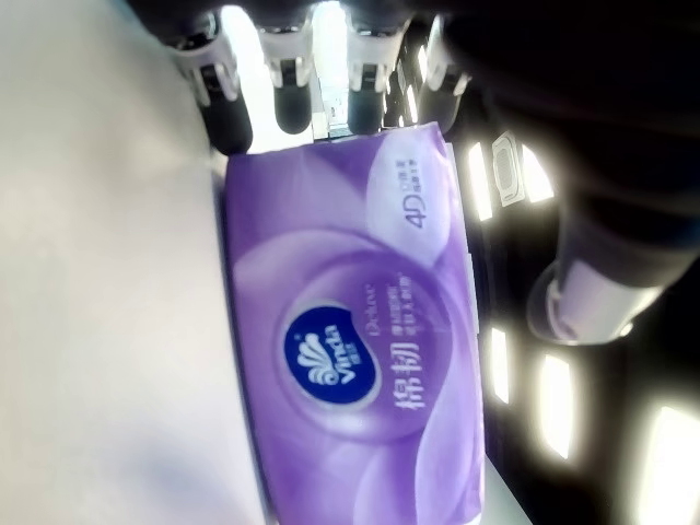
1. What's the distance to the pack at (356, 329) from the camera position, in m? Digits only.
0.128
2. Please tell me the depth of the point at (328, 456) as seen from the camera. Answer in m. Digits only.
0.128
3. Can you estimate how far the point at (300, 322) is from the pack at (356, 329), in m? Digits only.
0.016
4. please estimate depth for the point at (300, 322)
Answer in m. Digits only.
0.130
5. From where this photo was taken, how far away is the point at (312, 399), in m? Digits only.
0.129
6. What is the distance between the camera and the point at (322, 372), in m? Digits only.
0.129
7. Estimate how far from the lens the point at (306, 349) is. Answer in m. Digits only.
0.129
